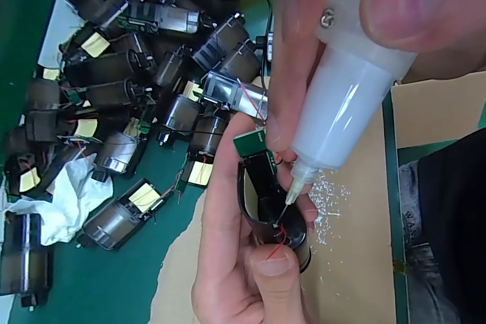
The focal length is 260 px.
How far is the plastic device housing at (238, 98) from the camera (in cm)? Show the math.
Endpoints: (202, 84), (267, 107)
Real size ≈ 7.8 cm
Apparent size = sqrt((267 - 202)^2 + (107 - 84)^2) = 69 px
Distance from the camera = focal length * real size / apparent size = 260 * 7.8 / 69 = 29.4 cm
